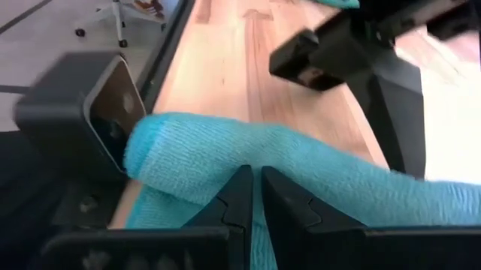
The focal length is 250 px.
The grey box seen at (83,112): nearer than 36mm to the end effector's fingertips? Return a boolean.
false

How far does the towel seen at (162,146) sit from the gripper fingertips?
roughly 1.8in

